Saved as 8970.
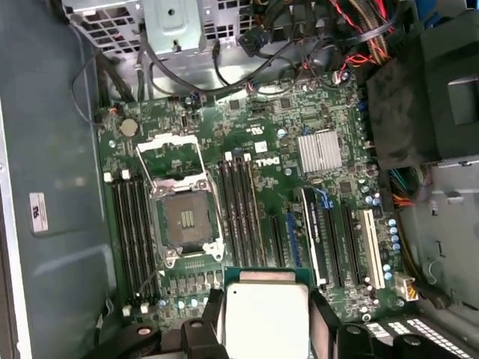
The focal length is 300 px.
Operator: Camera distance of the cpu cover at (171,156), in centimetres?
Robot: 34.0
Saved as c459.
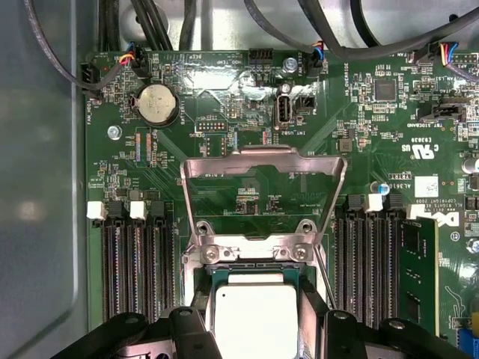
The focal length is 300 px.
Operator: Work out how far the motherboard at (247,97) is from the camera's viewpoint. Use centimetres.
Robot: 15.9
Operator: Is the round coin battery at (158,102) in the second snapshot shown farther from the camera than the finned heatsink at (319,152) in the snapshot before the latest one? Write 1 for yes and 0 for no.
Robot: 0
